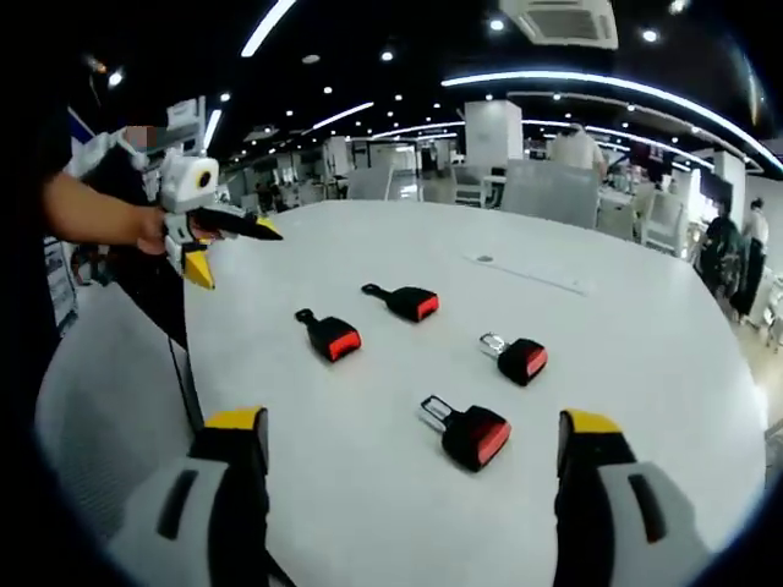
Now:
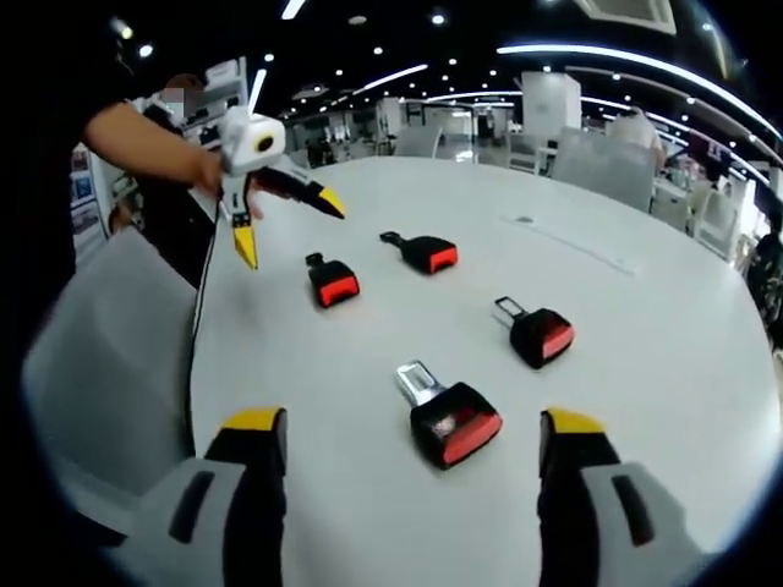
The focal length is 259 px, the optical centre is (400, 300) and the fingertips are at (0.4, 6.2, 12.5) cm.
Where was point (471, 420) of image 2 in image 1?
[491, 429]
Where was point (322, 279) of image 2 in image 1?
[327, 337]
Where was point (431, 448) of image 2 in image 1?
[463, 457]
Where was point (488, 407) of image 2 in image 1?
[500, 419]
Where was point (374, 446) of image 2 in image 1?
[416, 467]
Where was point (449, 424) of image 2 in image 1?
[476, 435]
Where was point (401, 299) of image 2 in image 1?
[399, 346]
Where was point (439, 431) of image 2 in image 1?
[470, 440]
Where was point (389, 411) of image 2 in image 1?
[419, 438]
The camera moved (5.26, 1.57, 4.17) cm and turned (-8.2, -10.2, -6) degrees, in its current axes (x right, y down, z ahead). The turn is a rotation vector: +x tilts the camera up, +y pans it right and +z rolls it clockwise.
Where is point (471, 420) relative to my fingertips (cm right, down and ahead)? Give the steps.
Same point in image 1: (491, 429)
Lens distortion: too large to triangulate
Estimated depth ~ 13.8 cm
Right of the camera ~ 4.2 cm
Down from the camera ~ 7.1 cm
Offset = (right, down, depth) - fingertips = (4.2, 7.1, 13.8) - (0.4, 6.2, 12.5) = (3.8, 0.9, 1.3) cm
Would the fingertips close on that exact spot? maybe
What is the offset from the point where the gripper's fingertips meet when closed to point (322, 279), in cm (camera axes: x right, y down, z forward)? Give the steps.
Same point in image 1: (327, 337)
Lens distortion: small
With the camera's turn undone = (327, 337) rotated by (8.2, 10.2, 6) degrees = (374, 294)
Parallax in x = 374 - 322 = 52 px
Pixels from centre = 374 - 400 = -26 px
Depth = (focal length * move right - pixels from centre * move ahead) / parallax = (259 * 5.26 - (-26) * 4.17) / 52 = (1362.34 - (-108.42)) / 52 = 1470.76 / 52 = 28.3 cm
Right of the camera ~ -8.8 cm
Down from the camera ~ -2.4 cm
Offset = (right, down, depth) - fingertips = (-8.8, -2.4, 28.3) - (0.4, 6.2, 12.5) = (-9.2, -8.6, 15.8) cm
Would the fingertips close on that exact spot? no
